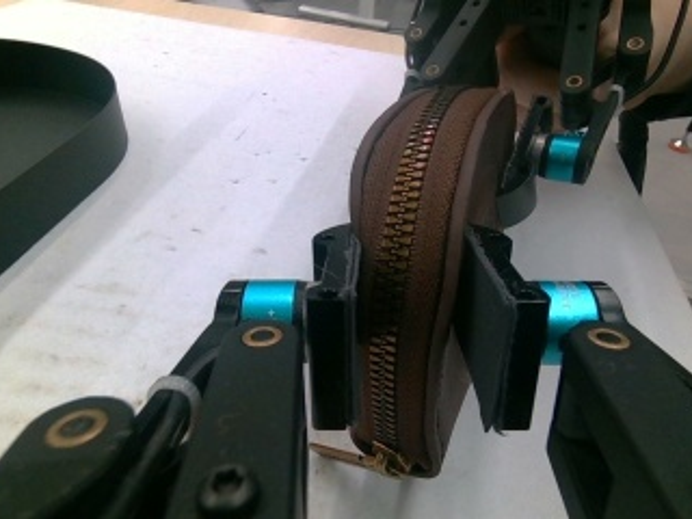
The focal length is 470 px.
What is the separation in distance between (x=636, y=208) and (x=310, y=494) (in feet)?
0.771

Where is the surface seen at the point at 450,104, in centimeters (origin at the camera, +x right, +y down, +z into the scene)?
(2.3, -3.4, 10.2)

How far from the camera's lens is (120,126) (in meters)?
0.248

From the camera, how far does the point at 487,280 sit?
0.080 m

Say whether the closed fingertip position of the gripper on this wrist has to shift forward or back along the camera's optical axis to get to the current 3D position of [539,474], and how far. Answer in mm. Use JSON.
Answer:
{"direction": "forward", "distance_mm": 30}

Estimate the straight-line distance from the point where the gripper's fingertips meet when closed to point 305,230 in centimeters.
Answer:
11.5

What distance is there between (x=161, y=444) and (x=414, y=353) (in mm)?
48

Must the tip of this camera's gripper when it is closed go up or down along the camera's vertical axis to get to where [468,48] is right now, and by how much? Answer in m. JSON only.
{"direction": "up", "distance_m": 0.089}

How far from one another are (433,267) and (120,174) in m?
0.208

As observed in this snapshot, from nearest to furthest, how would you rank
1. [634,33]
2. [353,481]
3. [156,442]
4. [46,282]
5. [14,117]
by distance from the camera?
[156,442] → [353,481] → [634,33] → [46,282] → [14,117]

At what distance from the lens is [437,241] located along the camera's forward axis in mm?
90

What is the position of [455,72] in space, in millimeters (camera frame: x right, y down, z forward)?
(43, -73, 180)

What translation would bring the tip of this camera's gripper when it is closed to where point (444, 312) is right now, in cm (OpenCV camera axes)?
(0.5, 0.3, -2.3)

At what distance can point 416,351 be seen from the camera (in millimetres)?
91

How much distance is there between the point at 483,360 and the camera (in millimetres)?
83

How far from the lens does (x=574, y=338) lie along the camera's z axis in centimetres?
7.1

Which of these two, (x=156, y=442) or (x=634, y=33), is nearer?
(x=156, y=442)

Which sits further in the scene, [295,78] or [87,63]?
[295,78]

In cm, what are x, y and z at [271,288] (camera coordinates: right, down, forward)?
(-1.4, 0.6, 9.3)

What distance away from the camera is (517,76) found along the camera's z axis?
0.210 metres

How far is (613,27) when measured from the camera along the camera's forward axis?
6.64 inches

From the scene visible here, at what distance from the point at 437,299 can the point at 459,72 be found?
0.413ft

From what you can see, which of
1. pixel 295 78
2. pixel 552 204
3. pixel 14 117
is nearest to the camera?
pixel 552 204

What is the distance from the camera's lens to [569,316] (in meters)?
0.079

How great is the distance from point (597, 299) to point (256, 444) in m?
0.062

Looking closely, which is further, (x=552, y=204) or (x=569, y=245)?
(x=552, y=204)

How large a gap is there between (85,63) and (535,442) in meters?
0.296
